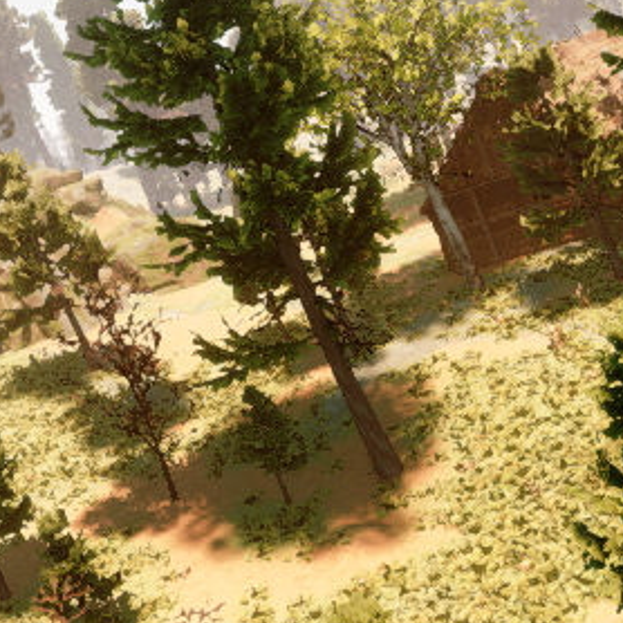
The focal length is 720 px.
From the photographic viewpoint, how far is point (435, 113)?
27.2 m

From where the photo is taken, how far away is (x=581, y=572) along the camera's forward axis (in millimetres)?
16096

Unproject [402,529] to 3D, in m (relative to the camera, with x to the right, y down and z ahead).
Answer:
(2.18, 5.31, 19.91)

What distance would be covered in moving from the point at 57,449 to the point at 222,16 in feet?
64.1

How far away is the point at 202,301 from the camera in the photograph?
45155mm

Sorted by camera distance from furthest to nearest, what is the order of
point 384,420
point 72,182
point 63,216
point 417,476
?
point 72,182 → point 63,216 → point 384,420 → point 417,476

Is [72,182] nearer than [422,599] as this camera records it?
No

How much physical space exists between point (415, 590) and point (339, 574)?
7.20ft

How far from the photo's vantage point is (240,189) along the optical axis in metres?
17.0

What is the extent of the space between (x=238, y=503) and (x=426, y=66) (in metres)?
19.1

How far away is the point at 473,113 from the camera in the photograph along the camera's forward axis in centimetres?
3149

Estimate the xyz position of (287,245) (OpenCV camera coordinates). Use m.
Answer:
(-0.73, -2.00, 20.27)

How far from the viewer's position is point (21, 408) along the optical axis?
32351 millimetres

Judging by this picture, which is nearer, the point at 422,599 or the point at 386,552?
the point at 422,599

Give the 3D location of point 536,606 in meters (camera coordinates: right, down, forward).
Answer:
(4.25, 5.48, 15.72)

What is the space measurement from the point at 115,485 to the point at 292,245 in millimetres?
12440

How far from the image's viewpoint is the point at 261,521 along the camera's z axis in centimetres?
2248

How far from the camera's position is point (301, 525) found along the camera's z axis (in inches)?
850

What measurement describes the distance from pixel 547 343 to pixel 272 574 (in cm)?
1119

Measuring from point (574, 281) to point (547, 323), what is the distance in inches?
131

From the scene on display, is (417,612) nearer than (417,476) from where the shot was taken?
Yes

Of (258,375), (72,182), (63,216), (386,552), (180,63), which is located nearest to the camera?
(180,63)

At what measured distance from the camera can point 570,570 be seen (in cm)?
1634
